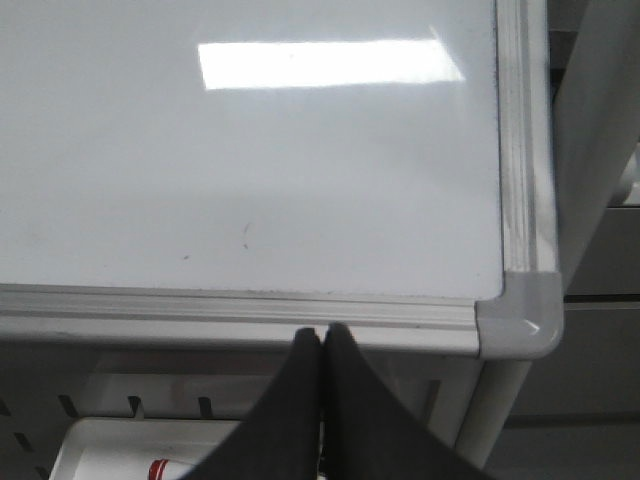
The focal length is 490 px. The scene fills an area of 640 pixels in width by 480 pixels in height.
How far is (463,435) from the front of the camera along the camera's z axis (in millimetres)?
274

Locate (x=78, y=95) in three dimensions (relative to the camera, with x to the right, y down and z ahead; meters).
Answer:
(-0.096, -0.053, 0.194)

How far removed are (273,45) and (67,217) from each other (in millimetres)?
105

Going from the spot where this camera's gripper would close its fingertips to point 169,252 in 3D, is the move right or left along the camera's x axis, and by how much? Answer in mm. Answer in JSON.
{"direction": "left", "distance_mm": 58}

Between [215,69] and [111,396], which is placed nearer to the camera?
[215,69]

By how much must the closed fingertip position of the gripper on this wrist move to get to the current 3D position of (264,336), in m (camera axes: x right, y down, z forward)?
(-0.022, 0.006, 0.055)

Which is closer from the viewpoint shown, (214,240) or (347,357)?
(347,357)

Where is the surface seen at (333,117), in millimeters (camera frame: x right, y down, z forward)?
(4, -45, 195)

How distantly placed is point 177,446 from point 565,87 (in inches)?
10.95

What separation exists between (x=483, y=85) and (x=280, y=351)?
0.429 feet

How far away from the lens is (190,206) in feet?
0.615

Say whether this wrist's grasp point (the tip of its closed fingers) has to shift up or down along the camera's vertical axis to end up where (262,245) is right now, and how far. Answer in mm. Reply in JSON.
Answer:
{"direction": "up", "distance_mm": 26}

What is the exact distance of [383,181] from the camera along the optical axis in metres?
0.190

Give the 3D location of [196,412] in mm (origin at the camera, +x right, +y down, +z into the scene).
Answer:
(-77, 110, 297)

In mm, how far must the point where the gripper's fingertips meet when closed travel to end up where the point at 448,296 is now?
78

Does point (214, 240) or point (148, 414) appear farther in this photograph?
point (148, 414)

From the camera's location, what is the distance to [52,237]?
184mm

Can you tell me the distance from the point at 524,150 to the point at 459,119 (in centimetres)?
2.7

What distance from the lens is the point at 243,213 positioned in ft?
0.615

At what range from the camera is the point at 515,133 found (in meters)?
0.191

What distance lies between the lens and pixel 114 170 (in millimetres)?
189

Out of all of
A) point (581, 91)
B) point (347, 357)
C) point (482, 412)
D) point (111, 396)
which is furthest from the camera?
point (111, 396)

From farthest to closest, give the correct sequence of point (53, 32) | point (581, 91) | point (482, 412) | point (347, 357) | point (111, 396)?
point (111, 396) → point (482, 412) → point (53, 32) → point (581, 91) → point (347, 357)

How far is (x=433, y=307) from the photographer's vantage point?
17.9 centimetres

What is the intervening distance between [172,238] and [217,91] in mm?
61

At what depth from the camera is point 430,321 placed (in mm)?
176

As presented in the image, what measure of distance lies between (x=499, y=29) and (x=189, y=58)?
0.126 m
